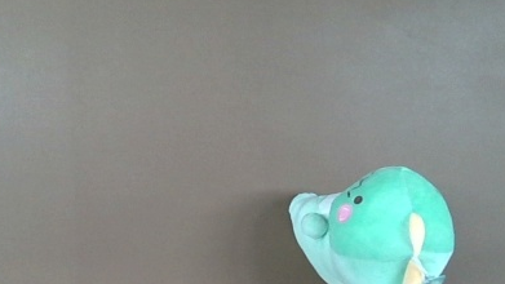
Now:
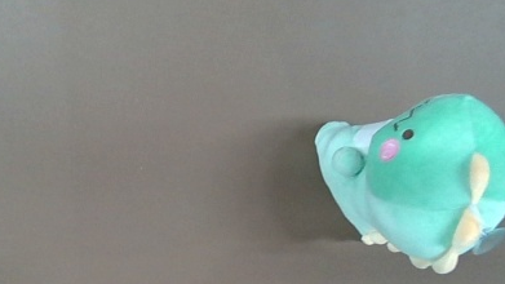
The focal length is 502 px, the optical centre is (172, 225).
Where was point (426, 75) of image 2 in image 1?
[381, 153]
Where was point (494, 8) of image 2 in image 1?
[431, 97]
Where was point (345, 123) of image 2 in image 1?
[313, 194]
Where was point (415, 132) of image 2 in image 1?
[363, 197]
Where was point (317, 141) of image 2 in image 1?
[290, 210]
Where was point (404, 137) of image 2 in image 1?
[356, 202]
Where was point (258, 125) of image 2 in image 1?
[239, 198]
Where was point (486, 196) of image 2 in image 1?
[425, 249]
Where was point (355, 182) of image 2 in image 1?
[322, 243]
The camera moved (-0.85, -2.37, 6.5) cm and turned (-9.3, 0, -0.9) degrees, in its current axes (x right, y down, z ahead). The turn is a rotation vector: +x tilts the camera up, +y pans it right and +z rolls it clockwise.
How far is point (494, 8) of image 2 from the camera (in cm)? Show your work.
In image 1: (431, 97)
Lens distortion: small
Corrected for the turn = (431, 97) rotated by (9.3, 0, 0.9) degrees = (448, 10)
Disparity in x = 448 - 494 = -46 px
Pixels from centre = 448 - 172 = 276 px
Depth = (focal length * move right - pixels from centre * move ahead) / disparity = (502 * (-0.85) - 276 * 6.5) / (-46) = (-426.7 - 1794) / (-46) = -2220.7 / (-46) = 48.3 cm
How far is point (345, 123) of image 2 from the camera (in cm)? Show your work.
In image 1: (313, 194)
Lens distortion: small
Corrected for the turn = (313, 194) rotated by (9.3, 0, 0.9) degrees = (317, 113)
Disparity in x = 317 - 345 = -28 px
Pixels from centre = 317 - 172 = 145 px
Depth = (focal length * move right - pixels from centre * move ahead) / disparity = (502 * (-0.85) - 145 * 6.5) / (-28) = (-426.7 - 942.5) / (-28) = -1369.2 / (-28) = 48.9 cm
